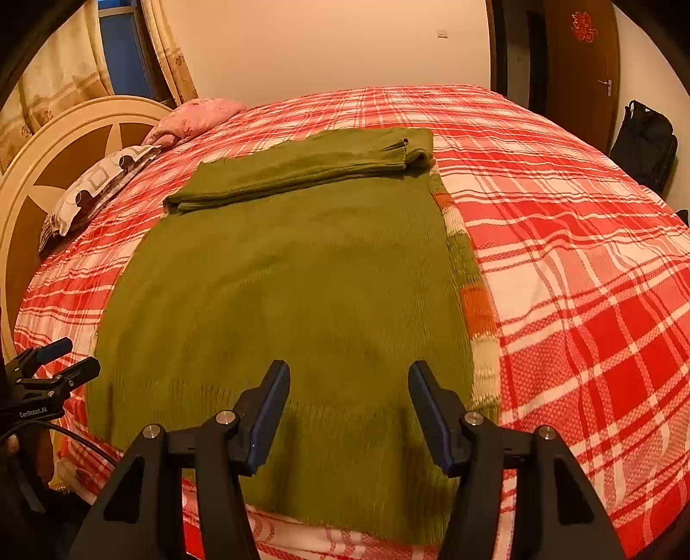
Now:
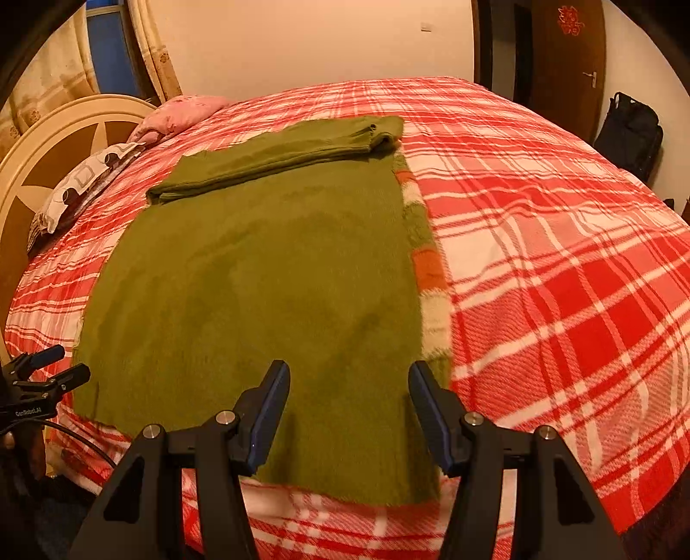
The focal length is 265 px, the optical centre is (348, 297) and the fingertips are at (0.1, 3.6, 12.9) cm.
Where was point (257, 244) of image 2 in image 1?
[285, 265]
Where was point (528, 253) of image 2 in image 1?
[570, 290]
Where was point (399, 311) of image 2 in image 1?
[446, 353]
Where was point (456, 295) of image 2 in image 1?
[504, 337]
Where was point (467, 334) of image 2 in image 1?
[514, 378]
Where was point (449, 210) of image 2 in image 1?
[491, 240]
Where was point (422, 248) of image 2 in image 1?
[471, 285]
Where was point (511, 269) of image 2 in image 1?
[556, 309]
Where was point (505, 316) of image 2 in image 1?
[550, 361]
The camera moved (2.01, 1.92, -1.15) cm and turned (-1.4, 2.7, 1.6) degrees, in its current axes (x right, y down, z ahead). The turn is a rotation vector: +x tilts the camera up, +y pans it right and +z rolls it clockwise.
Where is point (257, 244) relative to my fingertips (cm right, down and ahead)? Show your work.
Match in image 1: (285, 265)
Lens distortion: too large to triangulate
Depth ≈ 20.5 cm
Right of the camera ≈ -7.4 cm
Down from the camera ≈ -4.3 cm
From the fingertips = (right, down, depth) - fingertips = (-7.4, -4.3, 20.5) - (0.1, 3.6, 12.9) = (-7.5, -7.9, 7.6) cm
If I closed now, would that point be between the fingertips? no
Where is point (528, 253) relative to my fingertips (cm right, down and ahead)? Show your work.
Match in image 1: (570, 290)
Lens distortion: too large to triangulate
Depth ≈ 15.6 cm
Right of the camera ≈ 13.0 cm
Down from the camera ≈ -3.2 cm
From the fingertips = (right, down, depth) - fingertips = (13.0, -3.2, 15.6) - (0.1, 3.6, 12.9) = (12.9, -6.8, 2.7) cm
If I closed now, would that point be between the fingertips? no
